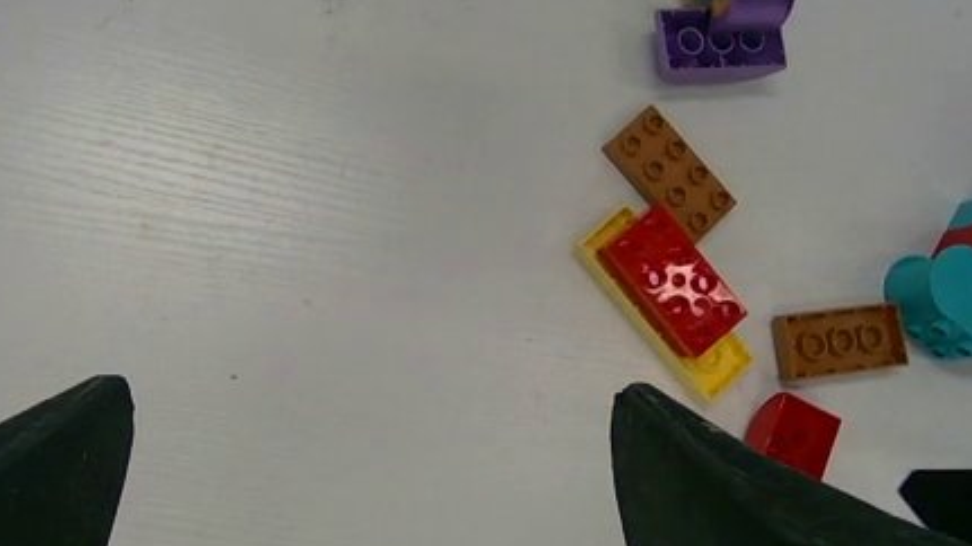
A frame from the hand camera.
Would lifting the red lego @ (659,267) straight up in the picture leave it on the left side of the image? no
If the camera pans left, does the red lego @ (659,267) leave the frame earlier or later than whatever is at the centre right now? earlier
